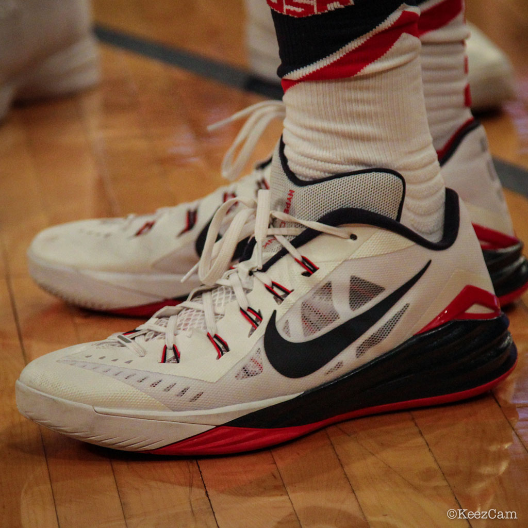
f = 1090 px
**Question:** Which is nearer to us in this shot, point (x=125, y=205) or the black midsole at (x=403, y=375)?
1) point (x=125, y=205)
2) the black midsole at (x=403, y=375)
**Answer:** 2) the black midsole at (x=403, y=375)

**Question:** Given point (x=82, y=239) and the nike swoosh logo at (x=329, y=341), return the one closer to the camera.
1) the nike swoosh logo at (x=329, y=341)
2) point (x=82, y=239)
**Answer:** 1) the nike swoosh logo at (x=329, y=341)

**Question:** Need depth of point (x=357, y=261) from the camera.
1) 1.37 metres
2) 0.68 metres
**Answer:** 2) 0.68 metres

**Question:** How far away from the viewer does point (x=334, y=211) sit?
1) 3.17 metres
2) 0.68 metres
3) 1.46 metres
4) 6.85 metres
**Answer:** 2) 0.68 metres

